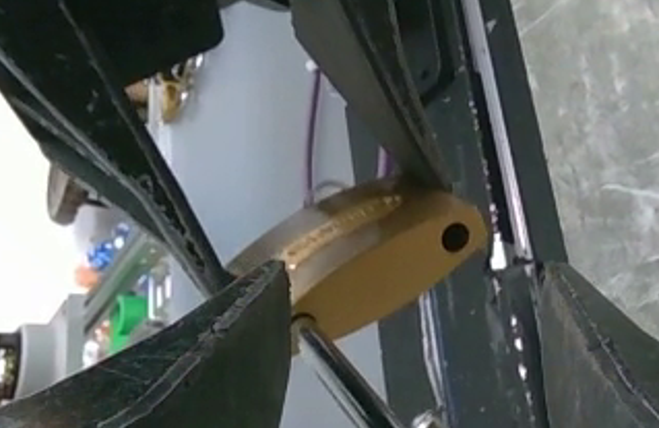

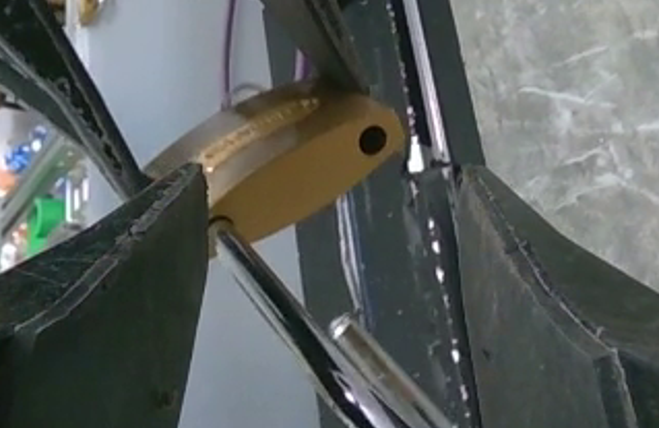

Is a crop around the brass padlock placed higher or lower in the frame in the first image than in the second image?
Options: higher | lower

lower

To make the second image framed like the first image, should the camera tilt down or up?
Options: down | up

up

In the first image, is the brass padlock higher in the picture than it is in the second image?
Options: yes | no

no

